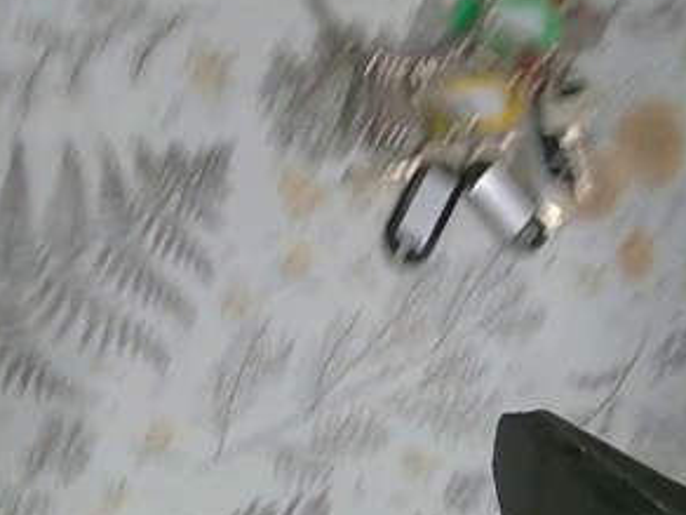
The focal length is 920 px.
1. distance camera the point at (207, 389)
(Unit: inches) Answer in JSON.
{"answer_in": 13.5}
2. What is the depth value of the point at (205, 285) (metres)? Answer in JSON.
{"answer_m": 0.347}
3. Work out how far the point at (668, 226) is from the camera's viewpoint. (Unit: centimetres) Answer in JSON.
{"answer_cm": 44.1}
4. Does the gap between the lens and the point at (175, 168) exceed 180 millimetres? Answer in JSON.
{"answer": true}
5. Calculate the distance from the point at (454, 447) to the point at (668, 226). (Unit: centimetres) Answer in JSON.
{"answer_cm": 15.1}
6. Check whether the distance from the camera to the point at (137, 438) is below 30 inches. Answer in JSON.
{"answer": true}
